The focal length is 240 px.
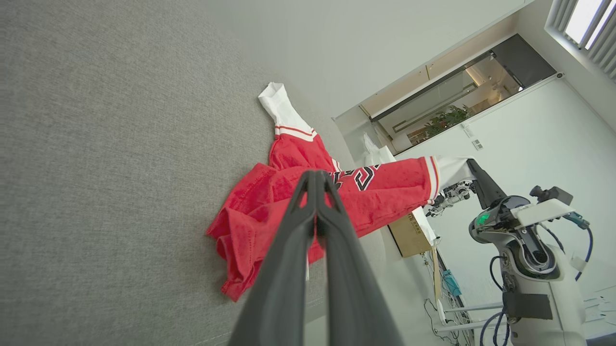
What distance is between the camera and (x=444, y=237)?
344.4 centimetres

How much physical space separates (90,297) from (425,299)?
255.4cm

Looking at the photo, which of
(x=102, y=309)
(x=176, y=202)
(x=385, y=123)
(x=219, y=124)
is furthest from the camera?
(x=385, y=123)

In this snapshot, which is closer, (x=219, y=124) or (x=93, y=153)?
(x=93, y=153)

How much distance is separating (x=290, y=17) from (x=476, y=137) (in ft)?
12.177

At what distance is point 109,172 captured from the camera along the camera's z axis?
0.158 m

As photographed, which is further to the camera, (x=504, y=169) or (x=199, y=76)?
(x=504, y=169)

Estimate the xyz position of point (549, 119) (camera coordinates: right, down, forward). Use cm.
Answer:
(324.0, -61.5, 301.4)

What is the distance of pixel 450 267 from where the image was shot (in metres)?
3.342

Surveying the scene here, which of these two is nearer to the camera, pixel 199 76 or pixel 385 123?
pixel 199 76

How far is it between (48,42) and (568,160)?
14.466 ft

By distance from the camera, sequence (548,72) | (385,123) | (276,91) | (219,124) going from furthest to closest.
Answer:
(385,123) → (548,72) → (276,91) → (219,124)

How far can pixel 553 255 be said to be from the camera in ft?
0.888

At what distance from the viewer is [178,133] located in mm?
215

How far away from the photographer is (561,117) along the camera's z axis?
2949mm

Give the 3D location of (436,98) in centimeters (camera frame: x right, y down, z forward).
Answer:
(219.1, -113.7, 398.0)

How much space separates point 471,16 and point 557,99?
3.370 metres

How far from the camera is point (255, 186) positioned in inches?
9.73

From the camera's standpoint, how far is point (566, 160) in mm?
2847

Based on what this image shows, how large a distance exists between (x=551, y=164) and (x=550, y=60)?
1.468m

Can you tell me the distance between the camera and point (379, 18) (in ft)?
2.845

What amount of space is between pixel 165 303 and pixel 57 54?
0.194m

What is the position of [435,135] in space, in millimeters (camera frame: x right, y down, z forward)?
(2158, -507, 3942)
